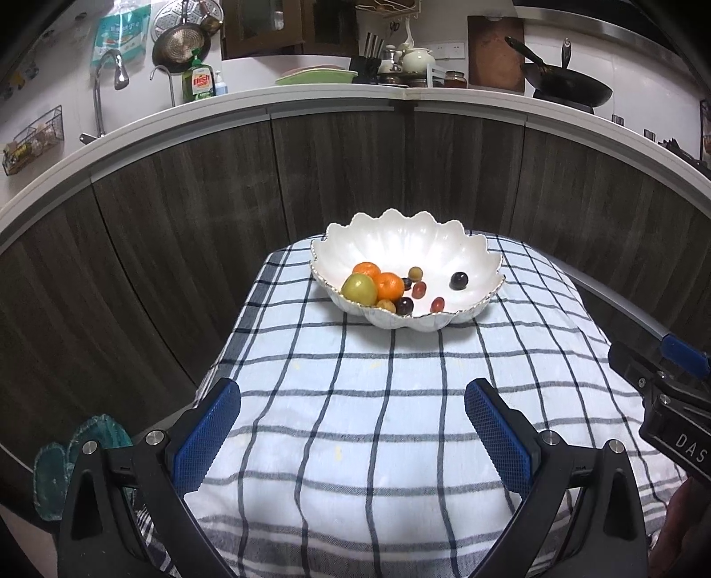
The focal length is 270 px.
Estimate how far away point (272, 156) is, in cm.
52.4
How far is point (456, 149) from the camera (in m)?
0.630
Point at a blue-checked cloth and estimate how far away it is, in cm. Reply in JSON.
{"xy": [356, 400], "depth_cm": 27.0}
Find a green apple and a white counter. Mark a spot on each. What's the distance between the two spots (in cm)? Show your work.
Green apple: at (359, 289), depth ≈ 33.0 cm
White counter: at (311, 96), depth ≈ 48.0 cm
Difference across the image ≈ 45.9 cm
Depth difference = 48.0 - 33.0 = 15.0 cm
Total distance = √(difference across the image² + depth difference²) = √(45.9² + 15.0²) = 48.3 cm
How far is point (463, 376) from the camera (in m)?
0.284
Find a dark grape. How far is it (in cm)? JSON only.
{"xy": [458, 280], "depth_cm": 38.5}
